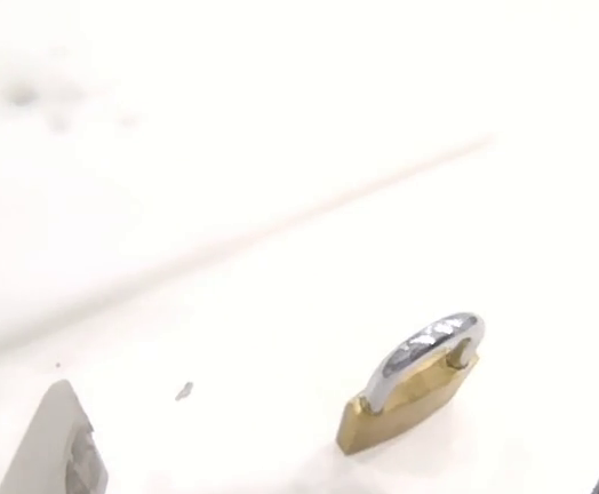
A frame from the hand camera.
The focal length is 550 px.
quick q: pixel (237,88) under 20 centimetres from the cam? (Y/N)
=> N
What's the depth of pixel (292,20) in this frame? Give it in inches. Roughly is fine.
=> 13 inches or so.
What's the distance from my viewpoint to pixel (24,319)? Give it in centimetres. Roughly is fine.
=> Depth: 21 centimetres.
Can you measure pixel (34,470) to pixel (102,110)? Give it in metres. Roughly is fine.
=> It comes to 0.21 metres.
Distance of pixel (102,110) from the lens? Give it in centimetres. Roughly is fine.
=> Close to 28 centimetres.
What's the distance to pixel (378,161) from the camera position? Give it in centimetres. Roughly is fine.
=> 26 centimetres.
